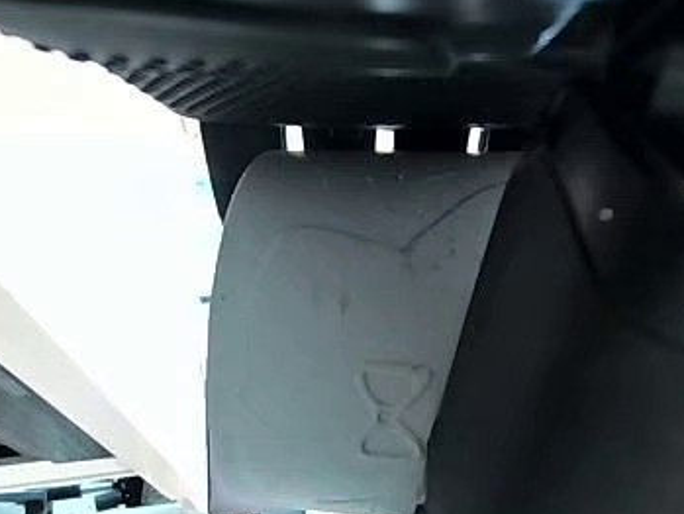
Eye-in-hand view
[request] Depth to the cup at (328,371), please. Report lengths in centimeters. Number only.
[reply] 7.9
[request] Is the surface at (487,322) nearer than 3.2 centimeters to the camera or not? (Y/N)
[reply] N
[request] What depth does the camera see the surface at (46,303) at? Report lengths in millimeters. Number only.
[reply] 364
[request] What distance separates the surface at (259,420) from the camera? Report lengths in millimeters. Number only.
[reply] 83
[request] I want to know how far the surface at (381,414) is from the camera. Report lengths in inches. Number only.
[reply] 3.1
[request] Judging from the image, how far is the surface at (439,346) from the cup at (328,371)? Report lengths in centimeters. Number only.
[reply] 1.6
